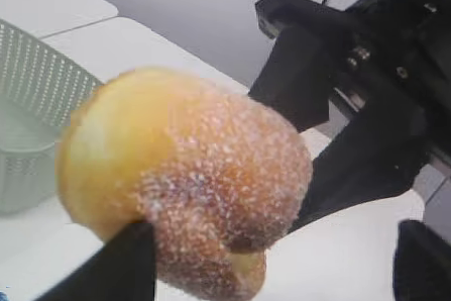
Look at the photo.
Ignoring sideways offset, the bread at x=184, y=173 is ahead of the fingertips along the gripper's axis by 6 millimetres.
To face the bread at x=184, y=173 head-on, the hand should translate 22 millimetres left and 19 millimetres up.
